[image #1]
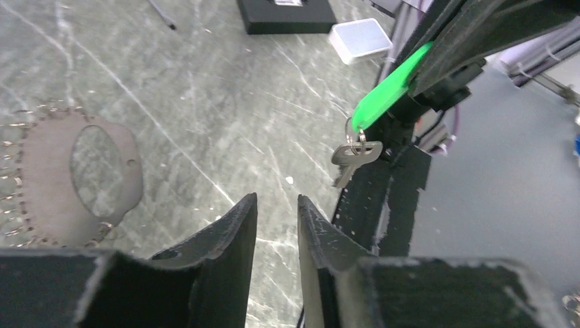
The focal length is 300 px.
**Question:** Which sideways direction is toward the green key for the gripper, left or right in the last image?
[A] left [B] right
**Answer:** [B]

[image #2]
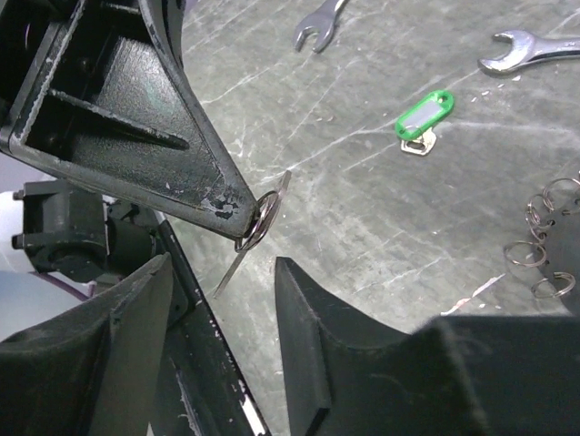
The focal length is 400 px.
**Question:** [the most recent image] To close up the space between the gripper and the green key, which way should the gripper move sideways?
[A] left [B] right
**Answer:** [B]

